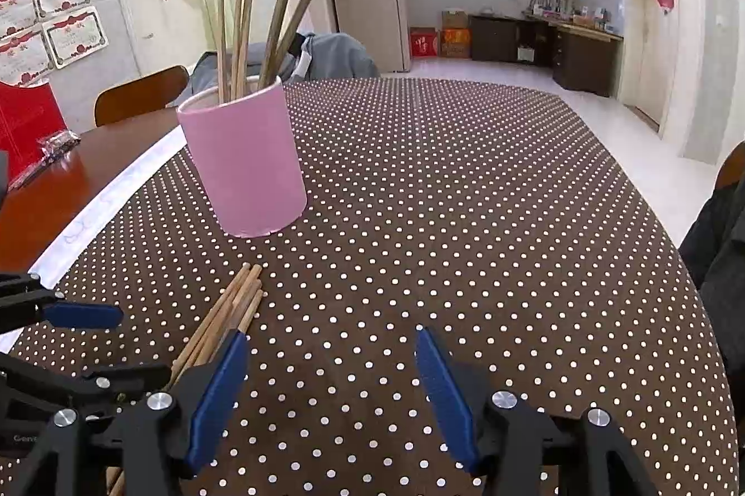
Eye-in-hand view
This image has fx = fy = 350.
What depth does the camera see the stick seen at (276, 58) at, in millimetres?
209 millimetres.

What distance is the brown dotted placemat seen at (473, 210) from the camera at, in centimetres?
25.8 centimetres.

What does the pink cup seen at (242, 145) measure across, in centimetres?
7.5 centimetres.

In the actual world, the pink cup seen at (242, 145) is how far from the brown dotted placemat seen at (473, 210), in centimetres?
18.3 centimetres.

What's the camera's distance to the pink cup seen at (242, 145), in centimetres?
22.0 centimetres.

